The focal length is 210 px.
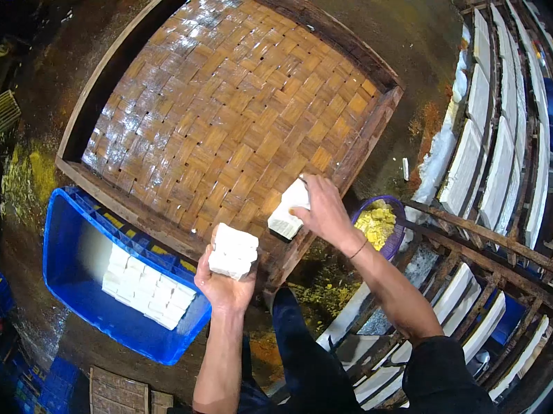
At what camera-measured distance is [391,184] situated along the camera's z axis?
1040 millimetres

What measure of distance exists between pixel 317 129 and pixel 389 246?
84.1 cm

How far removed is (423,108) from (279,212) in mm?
1203

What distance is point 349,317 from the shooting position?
1226mm

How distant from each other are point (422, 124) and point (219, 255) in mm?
1323

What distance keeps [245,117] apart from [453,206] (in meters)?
1.020

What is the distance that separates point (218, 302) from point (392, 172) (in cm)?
107.7

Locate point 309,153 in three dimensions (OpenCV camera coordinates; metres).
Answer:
(0.070, -0.112, 0.436)

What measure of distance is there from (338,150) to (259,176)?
0.609 ft

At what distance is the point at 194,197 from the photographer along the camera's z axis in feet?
1.337

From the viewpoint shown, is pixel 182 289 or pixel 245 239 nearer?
pixel 245 239

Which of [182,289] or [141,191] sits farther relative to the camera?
[182,289]

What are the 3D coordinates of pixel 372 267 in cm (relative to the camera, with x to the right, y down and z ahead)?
(15.1, 9.6, 30.1)

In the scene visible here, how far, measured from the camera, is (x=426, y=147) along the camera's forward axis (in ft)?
3.380

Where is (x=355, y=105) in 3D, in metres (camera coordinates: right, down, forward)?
(0.182, -0.236, 0.431)

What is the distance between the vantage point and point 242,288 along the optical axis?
1.076 ft

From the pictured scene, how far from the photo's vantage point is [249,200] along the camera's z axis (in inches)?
16.98

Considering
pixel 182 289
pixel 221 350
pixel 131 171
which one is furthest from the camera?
pixel 182 289

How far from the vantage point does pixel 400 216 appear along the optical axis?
3.091 ft

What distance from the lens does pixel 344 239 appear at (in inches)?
12.62

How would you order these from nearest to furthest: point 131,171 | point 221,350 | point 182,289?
point 221,350
point 131,171
point 182,289

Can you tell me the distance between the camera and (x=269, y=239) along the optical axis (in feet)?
1.534

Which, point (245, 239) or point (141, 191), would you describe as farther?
point (141, 191)
